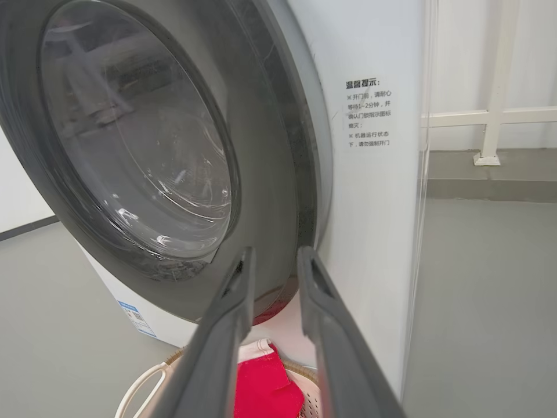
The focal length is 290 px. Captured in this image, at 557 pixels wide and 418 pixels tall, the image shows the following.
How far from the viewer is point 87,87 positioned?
1.197 feet

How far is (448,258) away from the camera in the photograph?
0.749 metres

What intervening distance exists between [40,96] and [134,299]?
1.367ft

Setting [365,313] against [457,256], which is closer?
[365,313]

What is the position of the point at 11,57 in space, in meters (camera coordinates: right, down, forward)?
(-0.327, -0.187, 0.317)

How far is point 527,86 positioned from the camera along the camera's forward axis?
0.881 meters

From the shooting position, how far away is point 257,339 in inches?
17.18

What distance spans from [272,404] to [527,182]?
0.948 meters

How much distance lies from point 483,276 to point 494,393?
0.291 metres

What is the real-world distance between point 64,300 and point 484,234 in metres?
1.308

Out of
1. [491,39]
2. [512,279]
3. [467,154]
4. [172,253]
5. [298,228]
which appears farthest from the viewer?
[467,154]

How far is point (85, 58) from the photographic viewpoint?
328 mm

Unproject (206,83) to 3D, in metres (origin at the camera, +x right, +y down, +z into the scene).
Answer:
(-0.053, -0.092, 0.205)

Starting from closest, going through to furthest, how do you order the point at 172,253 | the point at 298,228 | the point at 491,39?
the point at 298,228
the point at 172,253
the point at 491,39

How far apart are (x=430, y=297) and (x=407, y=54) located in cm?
62.3

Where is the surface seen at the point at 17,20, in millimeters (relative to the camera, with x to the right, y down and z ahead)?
(-288, -209, 284)

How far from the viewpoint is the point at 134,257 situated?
0.430m

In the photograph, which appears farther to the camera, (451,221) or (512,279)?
(451,221)

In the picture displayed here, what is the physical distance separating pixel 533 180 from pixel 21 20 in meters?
1.192

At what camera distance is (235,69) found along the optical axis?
0.185 m

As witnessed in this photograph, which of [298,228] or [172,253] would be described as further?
[172,253]

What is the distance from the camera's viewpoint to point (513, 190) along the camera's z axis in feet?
2.876

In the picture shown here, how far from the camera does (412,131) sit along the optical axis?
205 millimetres
